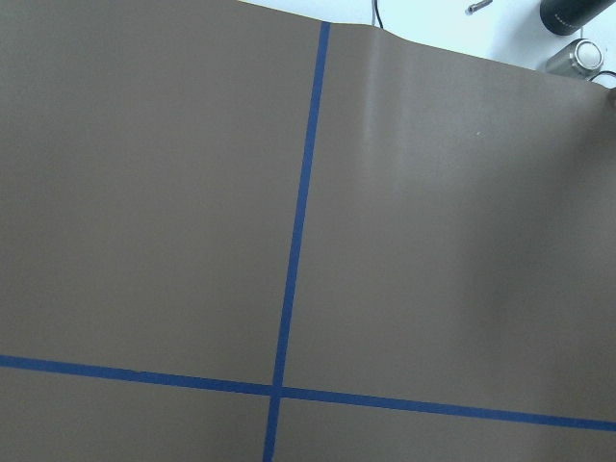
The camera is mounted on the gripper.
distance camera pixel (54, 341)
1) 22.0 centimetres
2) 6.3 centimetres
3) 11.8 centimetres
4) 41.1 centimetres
4
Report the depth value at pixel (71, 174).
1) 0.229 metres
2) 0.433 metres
2
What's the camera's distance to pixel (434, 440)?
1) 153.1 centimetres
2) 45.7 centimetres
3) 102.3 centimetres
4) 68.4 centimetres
2
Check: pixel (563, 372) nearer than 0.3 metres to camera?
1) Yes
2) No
2
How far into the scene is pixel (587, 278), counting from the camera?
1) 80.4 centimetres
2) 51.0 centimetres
2
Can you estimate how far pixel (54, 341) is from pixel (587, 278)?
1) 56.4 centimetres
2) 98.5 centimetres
1
